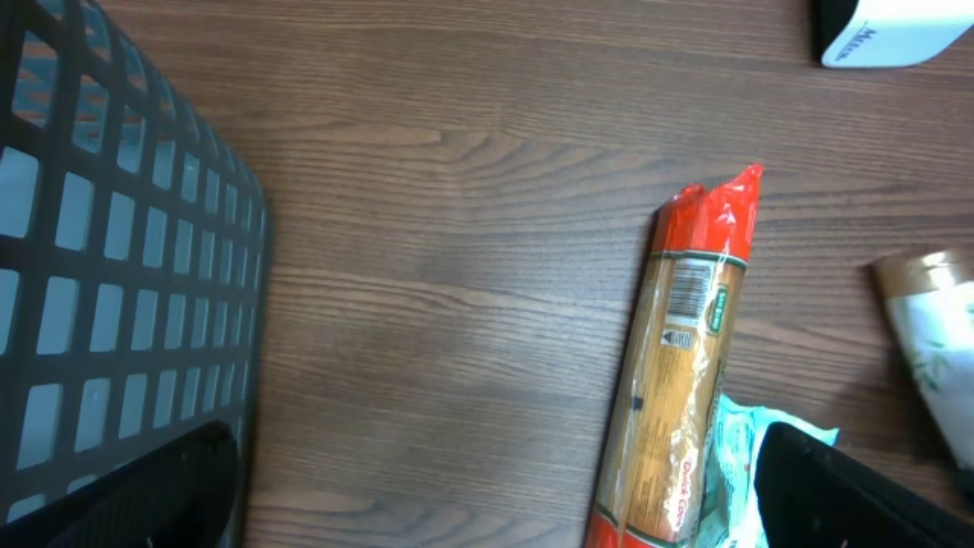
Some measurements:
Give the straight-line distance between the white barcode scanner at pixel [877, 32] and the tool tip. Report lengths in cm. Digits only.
43.5
